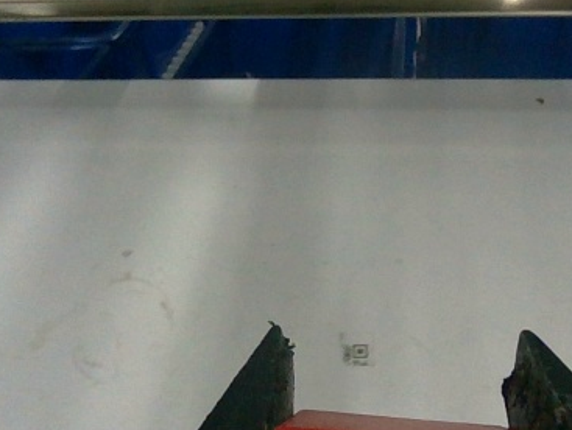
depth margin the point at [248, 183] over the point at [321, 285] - 6.2 cm
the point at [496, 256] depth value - 36.3 cm
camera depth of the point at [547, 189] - 39.1 cm
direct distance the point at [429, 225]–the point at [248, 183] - 12.6 cm
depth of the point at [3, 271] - 40.9 cm
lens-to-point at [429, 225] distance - 38.5 cm
